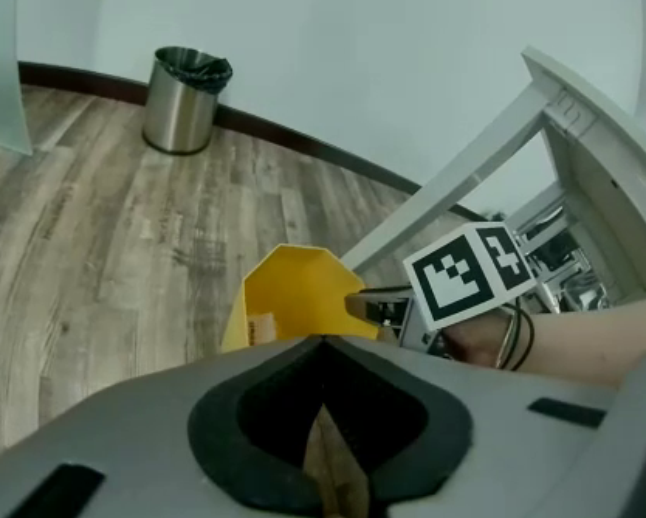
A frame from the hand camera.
Of pixel [515, 255] and pixel [113, 191], the lower depth value goes to pixel [515, 255].
From the viewpoint, pixel [192, 352] is farther than pixel [295, 349] by approximately 36.4 centimeters.
Pixel [327, 340] has a depth from the camera of 10.6 centimeters.
Comparing how far pixel [271, 109] and pixel [451, 138] are from the camera, the farther is pixel [451, 138].
